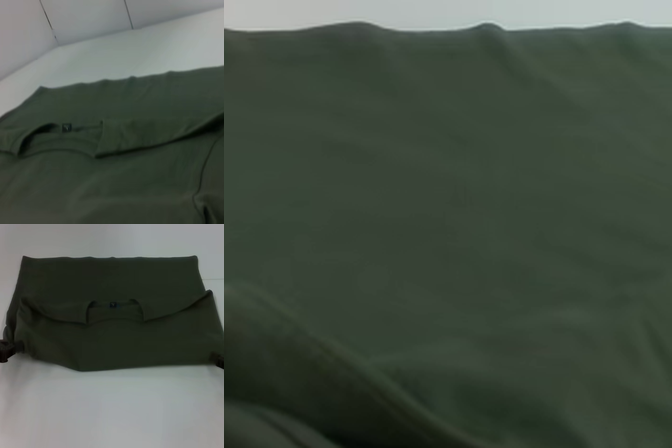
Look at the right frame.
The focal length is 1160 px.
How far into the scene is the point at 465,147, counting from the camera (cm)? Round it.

Close to 46 cm.

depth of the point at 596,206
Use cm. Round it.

It's about 44 cm away.

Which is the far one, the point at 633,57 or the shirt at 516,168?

The point at 633,57, by depth.

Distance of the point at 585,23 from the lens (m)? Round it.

0.59 m or so.

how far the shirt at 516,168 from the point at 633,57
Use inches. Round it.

I'd say 6 in.

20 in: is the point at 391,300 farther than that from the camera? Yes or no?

No.

